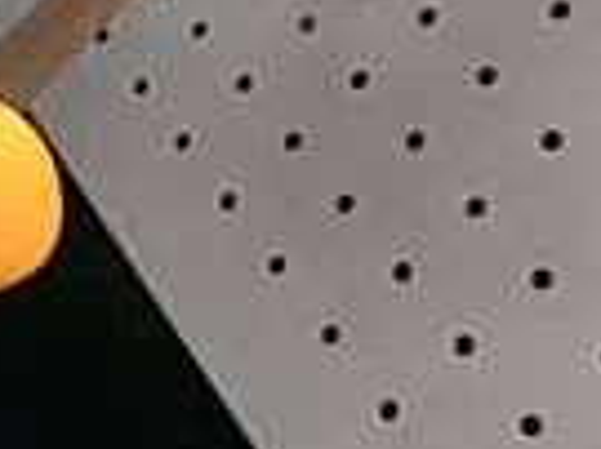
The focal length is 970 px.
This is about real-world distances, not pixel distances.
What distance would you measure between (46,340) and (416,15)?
6.72 inches

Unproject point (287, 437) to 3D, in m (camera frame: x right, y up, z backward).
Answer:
(-0.004, -0.065, -0.294)

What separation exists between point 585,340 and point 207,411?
122 mm

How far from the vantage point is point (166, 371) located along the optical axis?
1.058ft

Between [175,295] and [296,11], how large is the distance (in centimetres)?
10.4

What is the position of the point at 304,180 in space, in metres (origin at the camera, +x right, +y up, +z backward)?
(0.001, 0.014, -0.312)

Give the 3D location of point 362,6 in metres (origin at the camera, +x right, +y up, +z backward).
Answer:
(0.020, 0.072, -0.319)

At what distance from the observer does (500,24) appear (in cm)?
30.0

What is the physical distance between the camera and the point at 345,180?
0.307 metres

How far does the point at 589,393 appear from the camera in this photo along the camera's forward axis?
0.869 ft

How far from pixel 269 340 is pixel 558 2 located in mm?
137

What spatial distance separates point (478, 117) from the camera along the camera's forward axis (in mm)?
295

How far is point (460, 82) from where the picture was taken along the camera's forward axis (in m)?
0.300

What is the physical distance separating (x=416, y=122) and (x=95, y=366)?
0.452 ft

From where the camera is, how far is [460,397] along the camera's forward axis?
0.911 ft

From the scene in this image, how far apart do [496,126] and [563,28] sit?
36mm

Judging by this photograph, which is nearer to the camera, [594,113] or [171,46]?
[594,113]

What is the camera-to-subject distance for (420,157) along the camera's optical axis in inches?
11.78

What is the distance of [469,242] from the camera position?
11.30 inches
